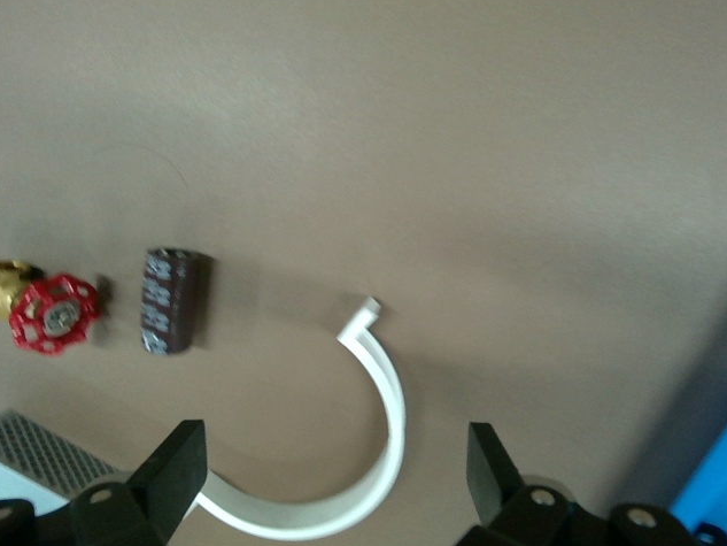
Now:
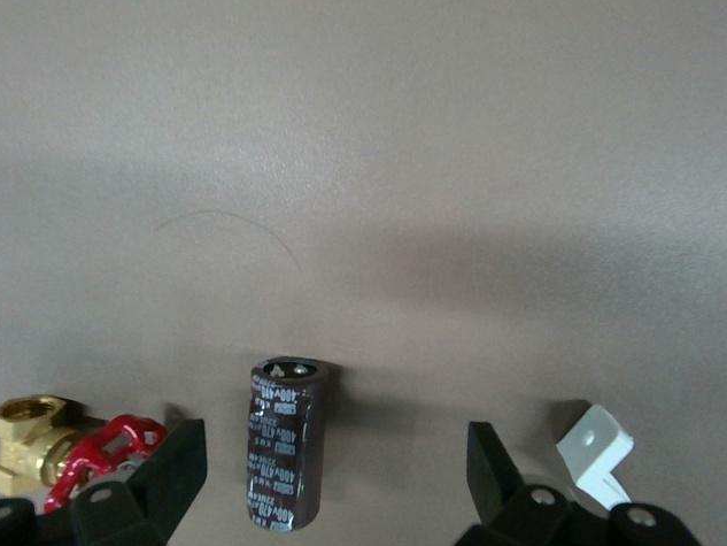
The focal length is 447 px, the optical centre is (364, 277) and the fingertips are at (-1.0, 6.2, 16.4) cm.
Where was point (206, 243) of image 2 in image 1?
[127, 166]
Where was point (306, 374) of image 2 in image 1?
[183, 257]
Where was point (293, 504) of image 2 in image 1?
[168, 338]
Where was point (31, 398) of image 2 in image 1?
[7, 261]
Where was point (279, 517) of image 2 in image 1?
[158, 346]
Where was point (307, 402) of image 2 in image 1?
[179, 273]
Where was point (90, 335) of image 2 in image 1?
[47, 222]
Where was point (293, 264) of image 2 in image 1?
[184, 187]
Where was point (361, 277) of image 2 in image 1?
[228, 199]
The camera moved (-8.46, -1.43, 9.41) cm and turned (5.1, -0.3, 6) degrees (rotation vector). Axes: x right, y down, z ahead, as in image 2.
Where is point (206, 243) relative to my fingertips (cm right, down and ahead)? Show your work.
In image 1: (127, 166)
Lens distortion: small
Corrected for the turn = (127, 166) rotated by (-5.1, 0.3, -6) degrees = (126, 232)
Disparity in x = 126 − 206 = -80 px
Pixels from centre = 126 − 364 = -238 px
Depth = (focal length × move right − pixels from centre × move ahead) / disparity = (447 × (-8.46) − (-238) × 9.41) / (-80) = (-3781.62 − (-2239.58)) / (-80) = -1542.04 / (-80) = 19.3 cm
Right of the camera = (x − centre x) × depth / focal length = (206 − 364) × 19.3 / 447 = -6.8 cm
Down from the camera = (y − centre y) × depth / focal length = (243 − 277) × 19.3 / 447 = -1.5 cm
Offset = (right, down, depth) − fingertips = (-6.8, -1.5, 19.3) − (-1.0, 6.2, 16.4) = (-5.8, -7.7, 2.9) cm
Between the fingers? no
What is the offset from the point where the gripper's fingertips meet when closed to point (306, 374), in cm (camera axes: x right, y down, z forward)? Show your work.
In image 1: (183, 257)
Lens distortion: small
Corrected for the turn = (183, 257) rotated by (-5.1, 0.3, -6) degrees = (186, 316)
Disparity in x = 186 − 306 = -120 px
Pixels from centre = 186 − 364 = -178 px
Depth = (focal length × move right − pixels from centre × move ahead) / disparity = (447 × (-8.46) − (-178) × 9.41) / (-120) = (-3781.62 − (-1674.98)) / (-120) = -2106.64 / (-120) = 17.6 cm
Right of the camera = (x − centre x) × depth / focal length = (306 − 364) × 17.6 / 447 = -2.3 cm
Down from the camera = (y − centre y) × depth / focal length = (374 − 277) × 17.6 / 447 = 3.8 cm
Offset = (right, down, depth) − fingertips = (-2.3, 3.8, 17.6) − (-1.0, 6.2, 16.4) = (-1.3, -2.4, 1.2) cm
Between the fingers? no
